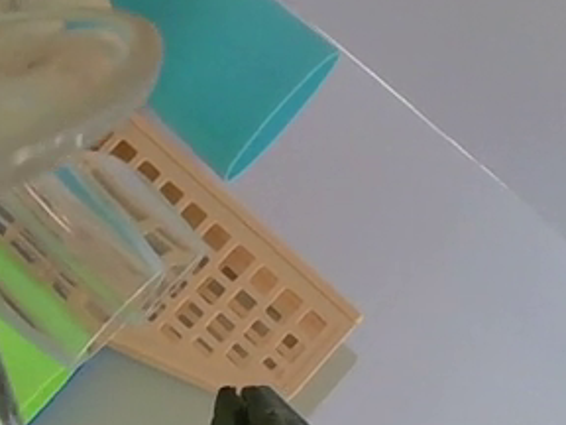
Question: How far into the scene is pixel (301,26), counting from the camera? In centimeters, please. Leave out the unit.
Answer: 39.7

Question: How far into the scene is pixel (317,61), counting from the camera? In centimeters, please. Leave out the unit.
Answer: 38.4

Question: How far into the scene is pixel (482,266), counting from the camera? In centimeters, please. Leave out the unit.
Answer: 98.0

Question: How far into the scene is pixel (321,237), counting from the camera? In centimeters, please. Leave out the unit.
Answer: 95.2

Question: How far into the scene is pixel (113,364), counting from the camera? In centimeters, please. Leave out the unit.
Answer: 60.1

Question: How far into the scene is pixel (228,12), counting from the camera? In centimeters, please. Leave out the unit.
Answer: 38.4

